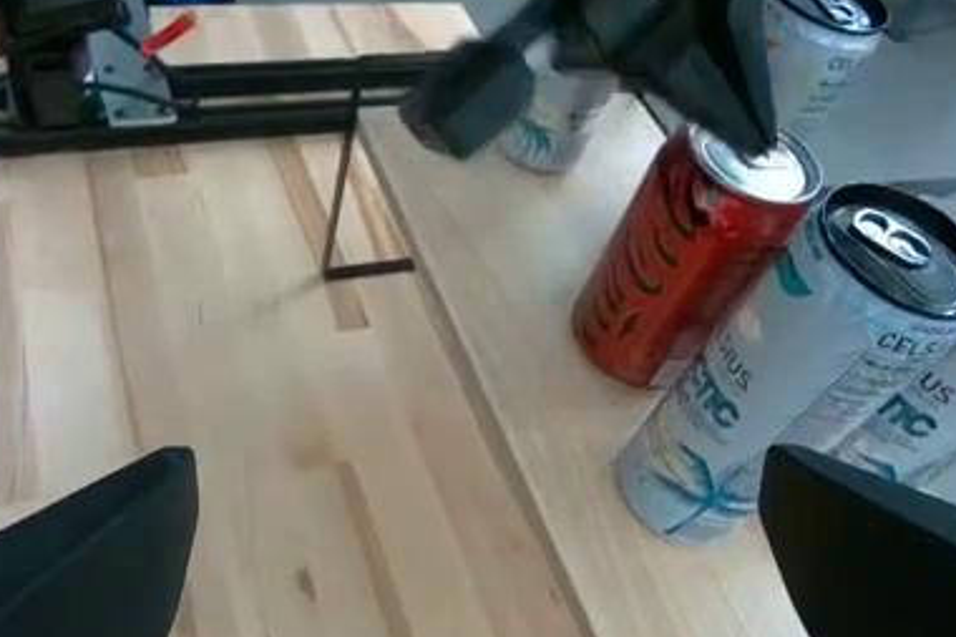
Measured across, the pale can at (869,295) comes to 53 millimeters.
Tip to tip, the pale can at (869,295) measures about 156 millimeters.
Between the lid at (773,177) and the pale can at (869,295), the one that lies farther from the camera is the lid.
